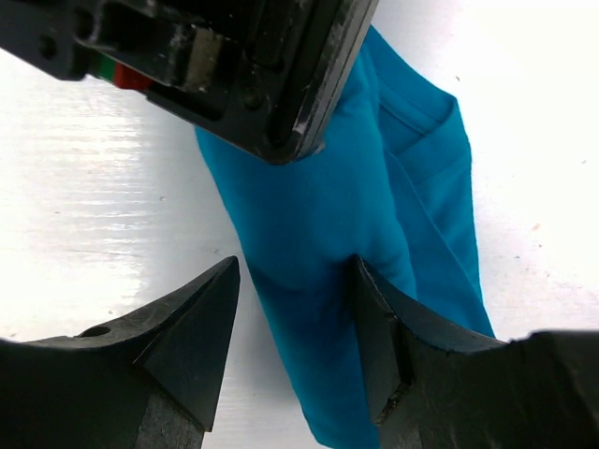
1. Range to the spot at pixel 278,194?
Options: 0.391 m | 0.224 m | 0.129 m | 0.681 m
0.129 m
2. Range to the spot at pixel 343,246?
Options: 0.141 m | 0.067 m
0.141 m
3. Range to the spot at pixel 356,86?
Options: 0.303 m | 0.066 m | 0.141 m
0.141 m
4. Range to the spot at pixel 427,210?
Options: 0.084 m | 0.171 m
0.171 m
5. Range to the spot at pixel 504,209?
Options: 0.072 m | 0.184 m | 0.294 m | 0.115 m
0.184 m
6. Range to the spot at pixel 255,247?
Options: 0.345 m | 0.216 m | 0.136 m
0.136 m
